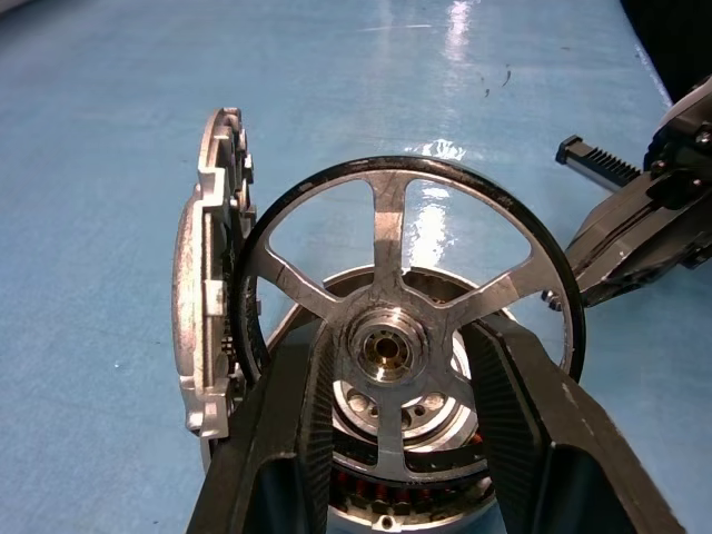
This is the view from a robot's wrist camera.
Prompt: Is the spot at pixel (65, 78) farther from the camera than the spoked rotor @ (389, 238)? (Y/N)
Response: Y

